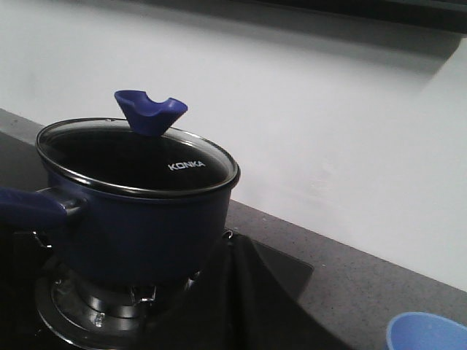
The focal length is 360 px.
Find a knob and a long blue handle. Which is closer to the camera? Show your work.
Knob: pixel (150, 110), depth: about 30.0 cm
Long blue handle: pixel (33, 208), depth: about 22.8 cm
Compare the depths: 22.8 < 30.0
Closer to the camera: long blue handle
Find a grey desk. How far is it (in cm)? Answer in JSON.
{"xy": [365, 284], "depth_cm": 45.6}
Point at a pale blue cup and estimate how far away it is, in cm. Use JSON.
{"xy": [427, 331], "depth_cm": 24.9}
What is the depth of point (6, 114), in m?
0.797
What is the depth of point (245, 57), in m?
0.549
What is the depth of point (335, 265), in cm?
47.9
